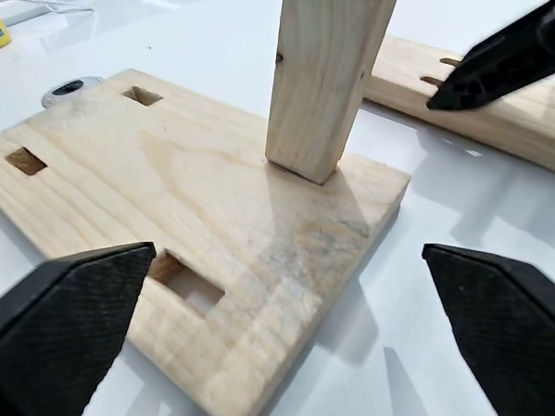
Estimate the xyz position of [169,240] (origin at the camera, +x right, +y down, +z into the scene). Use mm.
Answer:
(-47, 14, 123)

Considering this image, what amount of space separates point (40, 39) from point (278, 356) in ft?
1.718

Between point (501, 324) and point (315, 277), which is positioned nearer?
point (501, 324)

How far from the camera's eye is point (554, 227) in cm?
13.9

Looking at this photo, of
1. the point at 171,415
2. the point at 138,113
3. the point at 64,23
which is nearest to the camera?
the point at 171,415

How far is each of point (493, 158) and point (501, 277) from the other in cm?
15.1

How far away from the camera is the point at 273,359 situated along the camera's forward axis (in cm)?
8.7

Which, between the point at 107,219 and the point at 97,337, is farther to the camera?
the point at 107,219

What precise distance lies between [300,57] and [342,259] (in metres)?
0.080

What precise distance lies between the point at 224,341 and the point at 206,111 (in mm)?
149

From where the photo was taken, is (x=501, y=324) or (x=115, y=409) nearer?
(x=501, y=324)

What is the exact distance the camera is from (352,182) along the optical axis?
13.9 centimetres

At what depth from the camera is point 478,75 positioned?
0.156 meters

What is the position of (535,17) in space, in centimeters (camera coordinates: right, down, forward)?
(12.0, -8.9, 13.3)

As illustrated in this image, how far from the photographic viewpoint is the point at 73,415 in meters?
0.057

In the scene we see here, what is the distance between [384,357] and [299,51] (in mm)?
122

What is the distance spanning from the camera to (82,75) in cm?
29.9

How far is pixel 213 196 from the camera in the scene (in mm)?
139

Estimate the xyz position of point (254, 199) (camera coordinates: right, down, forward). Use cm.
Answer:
(-1.1, -0.4, 13.5)

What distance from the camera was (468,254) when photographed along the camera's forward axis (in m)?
0.073

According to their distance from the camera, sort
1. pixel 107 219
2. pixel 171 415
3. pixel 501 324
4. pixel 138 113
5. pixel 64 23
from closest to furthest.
pixel 501 324
pixel 171 415
pixel 107 219
pixel 138 113
pixel 64 23

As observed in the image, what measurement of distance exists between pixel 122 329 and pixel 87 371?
14mm

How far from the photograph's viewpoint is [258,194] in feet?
0.452
